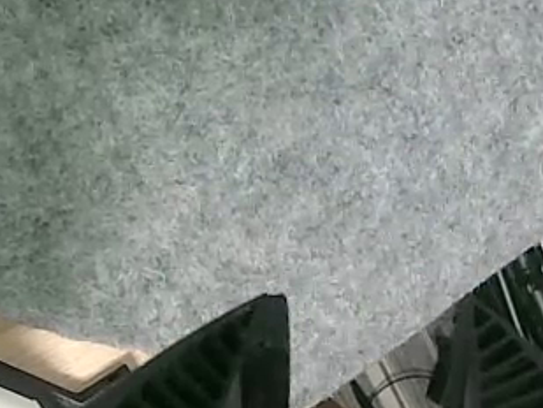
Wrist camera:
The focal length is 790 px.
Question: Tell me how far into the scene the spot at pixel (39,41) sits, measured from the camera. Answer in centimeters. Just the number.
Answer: 20

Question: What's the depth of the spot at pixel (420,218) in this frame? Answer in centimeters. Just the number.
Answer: 25

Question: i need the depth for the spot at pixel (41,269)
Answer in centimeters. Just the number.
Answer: 21

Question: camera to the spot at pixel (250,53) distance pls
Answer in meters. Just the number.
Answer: 0.22

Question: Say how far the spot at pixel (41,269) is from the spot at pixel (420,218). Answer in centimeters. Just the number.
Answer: 11

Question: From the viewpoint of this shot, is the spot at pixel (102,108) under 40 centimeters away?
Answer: Yes.

